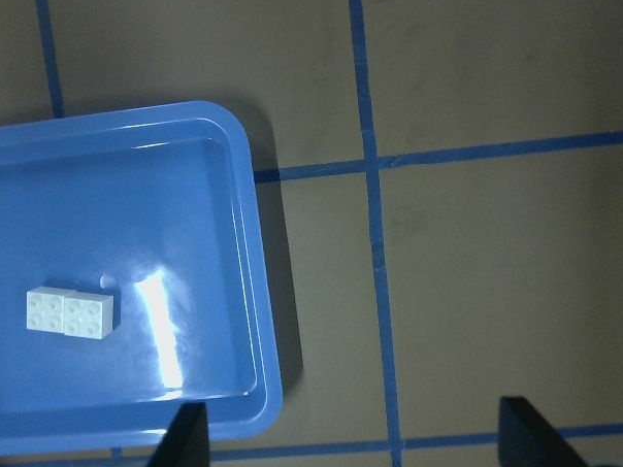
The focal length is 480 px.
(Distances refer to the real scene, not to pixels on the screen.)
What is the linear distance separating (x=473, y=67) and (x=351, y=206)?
5.44 inches

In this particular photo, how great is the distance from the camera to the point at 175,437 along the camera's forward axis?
4.84 inches

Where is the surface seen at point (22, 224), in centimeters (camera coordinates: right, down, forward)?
(-24.0, -0.8, 39.9)

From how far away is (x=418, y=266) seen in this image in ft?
1.257

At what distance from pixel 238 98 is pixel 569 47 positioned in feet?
0.819

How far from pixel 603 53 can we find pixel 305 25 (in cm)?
22.1

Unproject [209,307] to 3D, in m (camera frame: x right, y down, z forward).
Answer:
(-0.084, 0.062, 0.398)

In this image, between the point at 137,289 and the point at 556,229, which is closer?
the point at 556,229

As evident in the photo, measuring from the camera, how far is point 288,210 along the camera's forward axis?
0.384 metres

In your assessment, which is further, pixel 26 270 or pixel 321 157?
pixel 26 270

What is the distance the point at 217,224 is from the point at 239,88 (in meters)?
0.108

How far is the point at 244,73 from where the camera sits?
0.370 meters

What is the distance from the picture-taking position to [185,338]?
1.325 ft

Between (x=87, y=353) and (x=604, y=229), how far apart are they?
0.435 metres

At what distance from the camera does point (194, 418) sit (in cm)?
13.3

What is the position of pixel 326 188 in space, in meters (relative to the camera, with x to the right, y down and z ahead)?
(0.012, -0.036, 0.379)

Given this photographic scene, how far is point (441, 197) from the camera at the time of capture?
1.227 ft

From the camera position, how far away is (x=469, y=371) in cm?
39.3

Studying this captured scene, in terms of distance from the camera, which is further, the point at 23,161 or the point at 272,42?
the point at 23,161

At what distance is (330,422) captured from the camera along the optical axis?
0.408 metres

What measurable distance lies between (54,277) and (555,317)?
413 mm
